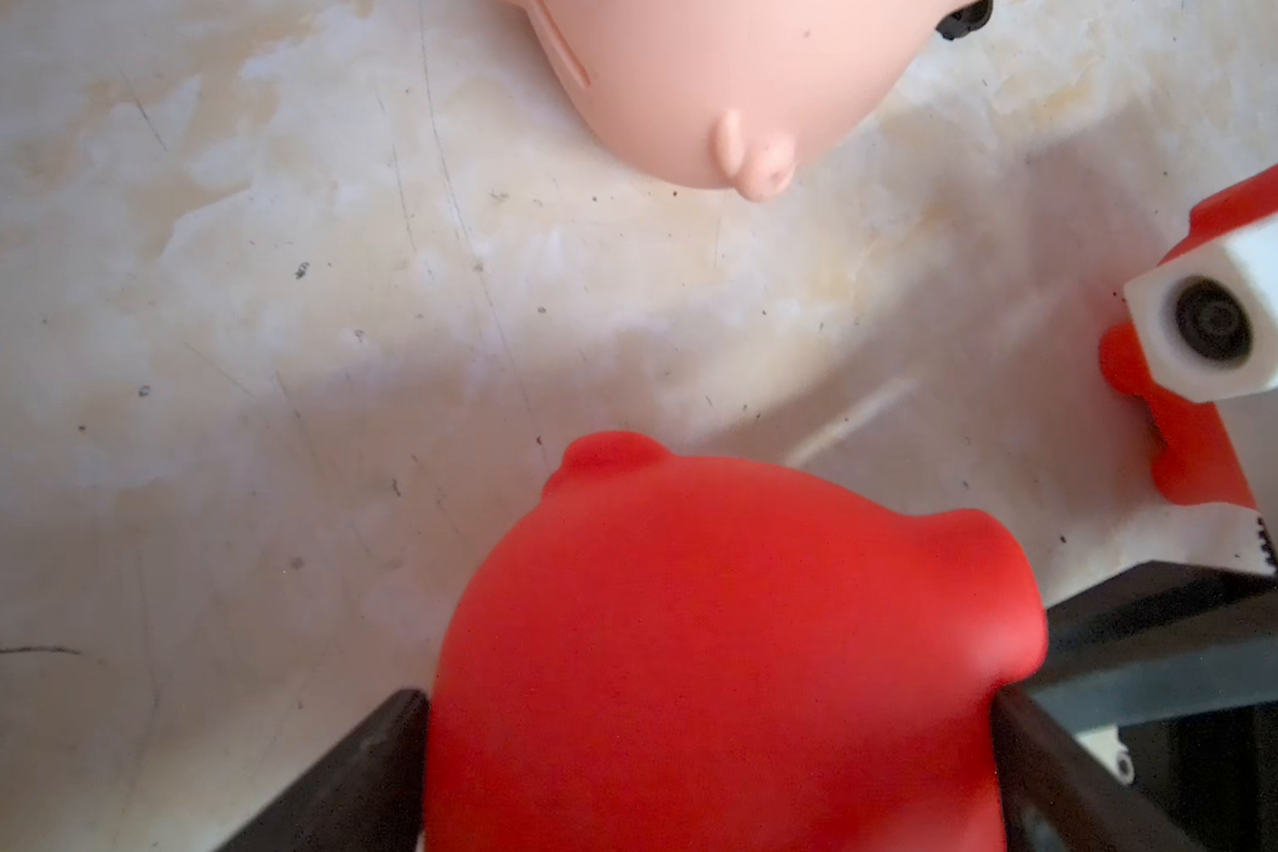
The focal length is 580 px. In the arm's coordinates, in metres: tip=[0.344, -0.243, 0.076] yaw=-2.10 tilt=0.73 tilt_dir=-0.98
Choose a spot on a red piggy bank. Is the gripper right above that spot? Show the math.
Red piggy bank: at (731, 651)
Spot straight below the gripper: (702, 721)
Error right in the picture ≈ -0.004 m
Error up in the picture ≈ 0.015 m
Picture right, in the arm's axes = (cos(yaw), sin(yaw)) = (cos(-2.10), sin(-2.10)) = (-0.505, -0.863)
Picture up, in the arm's axes = (-sin(yaw), cos(yaw)) = (0.863, -0.505)
Move = error right × picture right + error up × picture up = -0.004 × (-0.505, -0.863) + 0.015 × (0.863, -0.505) = (0.015, -0.004) m
Goal = tip + move = (0.344, -0.243) + (0.015, -0.004) = (0.359, -0.247) m
Distance to move = √(0.015² + (-0.004)²) = 0.016 m
Lined up (within 0.02 m)? 0.016 < 0.02, so yes
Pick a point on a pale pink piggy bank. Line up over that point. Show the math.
Pale pink piggy bank: at (731, 14)
Spot straight below the gripper: (702, 721)
Error right in the picture ≈ 0.003 m
Error up in the picture ≈ 0.118 m
Picture right, in the arm's axes = (cos(yaw), sin(yaw)) = (cos(-2.10), sin(-2.10)) = (-0.505, -0.863)
Picture up, in the arm's axes = (-sin(yaw), cos(yaw)) = (0.863, -0.505)
Move = error right × picture right + error up × picture up = 0.003 × (-0.505, -0.863) + 0.118 × (0.863, -0.505) = (0.100, -0.062) m
Goal = tip + move = (0.344, -0.243) + (0.100, -0.062) = (0.444, -0.305) m
Distance to move = √(0.100² + (-0.062)²) = 0.118 m
Already lined up (within 0.02 m)? 0.118 ≥ 0.02, so no
